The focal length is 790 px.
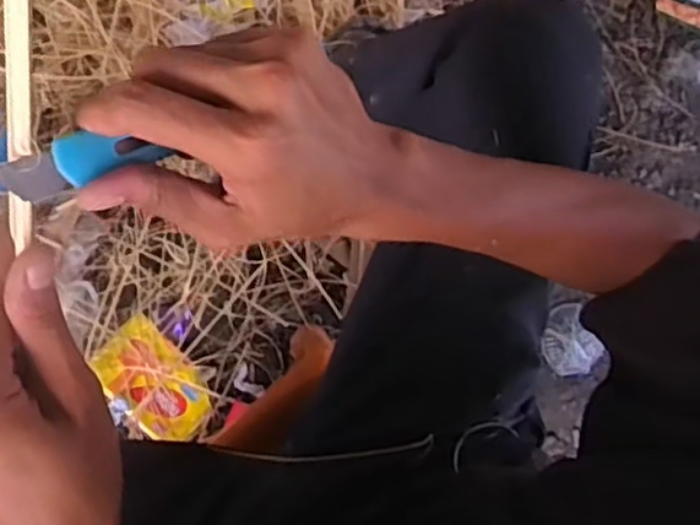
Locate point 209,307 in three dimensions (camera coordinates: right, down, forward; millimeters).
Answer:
(-172, 54, 957)

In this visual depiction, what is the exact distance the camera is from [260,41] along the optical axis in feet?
1.070

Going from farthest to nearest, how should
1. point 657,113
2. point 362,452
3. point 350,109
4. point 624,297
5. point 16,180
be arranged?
1. point 657,113
2. point 362,452
3. point 624,297
4. point 350,109
5. point 16,180

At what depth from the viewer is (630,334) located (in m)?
0.461

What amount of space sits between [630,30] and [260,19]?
1.618ft

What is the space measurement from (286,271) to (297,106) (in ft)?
2.229

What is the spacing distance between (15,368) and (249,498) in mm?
341

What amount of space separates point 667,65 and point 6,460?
0.998 meters

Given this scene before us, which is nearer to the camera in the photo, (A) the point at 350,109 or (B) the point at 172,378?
(A) the point at 350,109

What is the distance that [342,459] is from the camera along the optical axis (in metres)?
0.626

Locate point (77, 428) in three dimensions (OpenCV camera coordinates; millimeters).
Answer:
(-112, 68, 321)

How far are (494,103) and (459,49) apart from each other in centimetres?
4.5

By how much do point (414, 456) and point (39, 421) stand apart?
36.1cm

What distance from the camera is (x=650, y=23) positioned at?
1063 millimetres

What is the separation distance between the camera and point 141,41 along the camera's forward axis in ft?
3.036

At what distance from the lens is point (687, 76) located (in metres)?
1.061

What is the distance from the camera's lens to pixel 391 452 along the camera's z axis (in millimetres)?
620

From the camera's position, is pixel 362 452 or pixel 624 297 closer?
pixel 624 297

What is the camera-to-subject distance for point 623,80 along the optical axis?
3.475 ft

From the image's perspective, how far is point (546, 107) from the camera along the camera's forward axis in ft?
1.733

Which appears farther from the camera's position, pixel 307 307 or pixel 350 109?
pixel 307 307

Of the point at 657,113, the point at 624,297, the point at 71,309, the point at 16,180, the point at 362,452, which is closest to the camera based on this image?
the point at 16,180

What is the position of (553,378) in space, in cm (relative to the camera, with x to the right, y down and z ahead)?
(26.4, 15.0, 103.0)
